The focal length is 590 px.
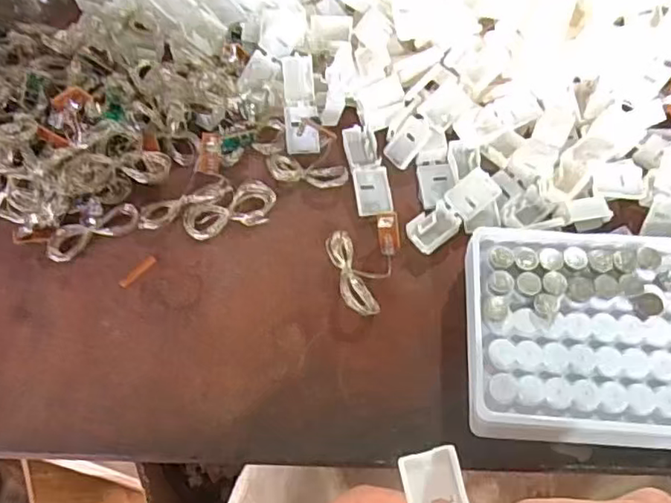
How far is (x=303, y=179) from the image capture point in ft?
1.114

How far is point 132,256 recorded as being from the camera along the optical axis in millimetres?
325

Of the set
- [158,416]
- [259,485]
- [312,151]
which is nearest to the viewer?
[158,416]

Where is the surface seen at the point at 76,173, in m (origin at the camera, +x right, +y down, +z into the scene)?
(-0.141, -0.042, 0.324)

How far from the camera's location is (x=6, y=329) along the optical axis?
0.310 metres

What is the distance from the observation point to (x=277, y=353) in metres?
0.298

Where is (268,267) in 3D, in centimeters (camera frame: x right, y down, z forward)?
(-3.6, 0.9, 32.1)

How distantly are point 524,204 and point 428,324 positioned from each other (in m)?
0.090

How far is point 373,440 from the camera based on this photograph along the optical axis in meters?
0.277

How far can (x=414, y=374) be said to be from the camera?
0.290 m

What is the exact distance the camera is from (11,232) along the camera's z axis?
332mm

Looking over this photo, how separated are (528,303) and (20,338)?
25.5 centimetres

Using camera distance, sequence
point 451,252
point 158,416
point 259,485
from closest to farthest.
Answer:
point 158,416 → point 451,252 → point 259,485

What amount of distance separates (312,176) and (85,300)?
140 millimetres

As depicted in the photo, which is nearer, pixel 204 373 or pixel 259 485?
pixel 204 373

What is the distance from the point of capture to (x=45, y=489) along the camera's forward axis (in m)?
0.694

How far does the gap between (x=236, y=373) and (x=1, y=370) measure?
0.120 meters

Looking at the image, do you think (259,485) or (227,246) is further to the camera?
(259,485)

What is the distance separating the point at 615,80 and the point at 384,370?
0.696 ft

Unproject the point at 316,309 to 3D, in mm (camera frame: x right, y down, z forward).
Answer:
(-10, 30, 309)

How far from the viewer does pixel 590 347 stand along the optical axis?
0.267 m

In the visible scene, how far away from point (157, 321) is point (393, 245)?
12.9 cm

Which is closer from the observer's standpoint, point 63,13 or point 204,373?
point 204,373
